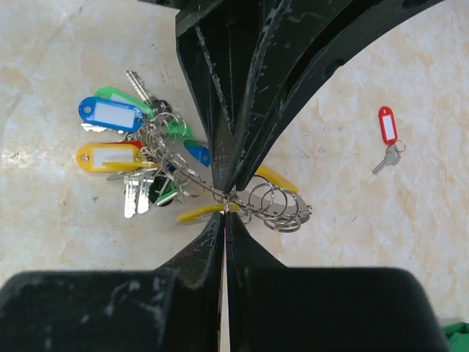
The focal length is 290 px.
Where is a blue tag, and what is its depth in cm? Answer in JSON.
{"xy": [98, 111], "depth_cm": 22.3}
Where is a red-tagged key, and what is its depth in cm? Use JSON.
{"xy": [386, 116], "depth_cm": 35.2}
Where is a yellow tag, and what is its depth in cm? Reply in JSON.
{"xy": [93, 155], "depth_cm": 22.4}
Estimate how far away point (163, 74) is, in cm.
25.0
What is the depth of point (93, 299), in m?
0.032
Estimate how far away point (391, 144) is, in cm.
35.7
